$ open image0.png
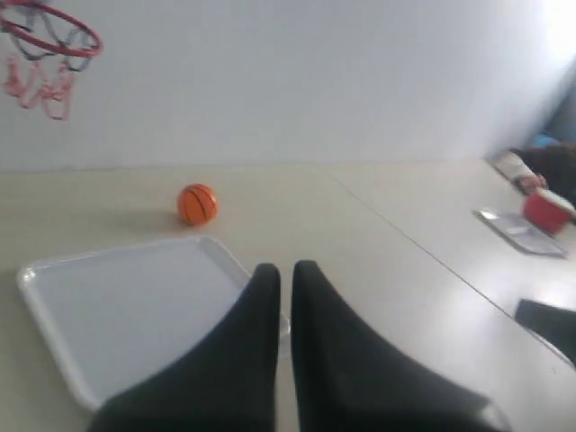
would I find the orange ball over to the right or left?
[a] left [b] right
a
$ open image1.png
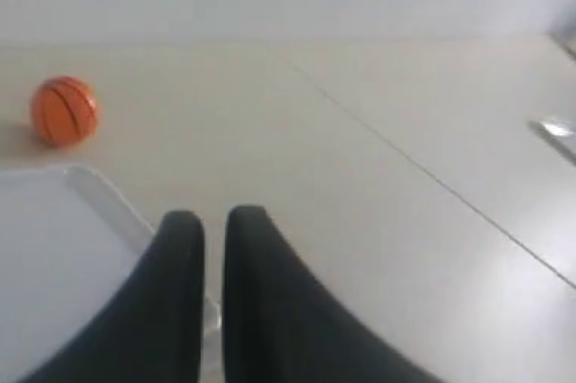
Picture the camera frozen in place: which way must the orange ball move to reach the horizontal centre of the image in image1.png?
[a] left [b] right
b
